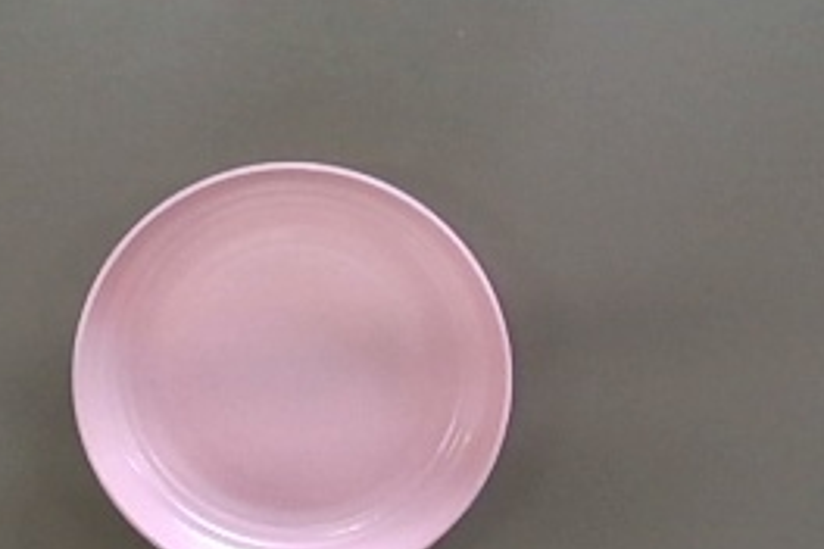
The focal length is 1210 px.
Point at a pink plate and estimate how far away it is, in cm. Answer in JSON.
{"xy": [291, 360], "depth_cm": 56.5}
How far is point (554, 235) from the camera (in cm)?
56.2
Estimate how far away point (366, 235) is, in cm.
55.7
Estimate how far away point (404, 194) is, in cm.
56.0
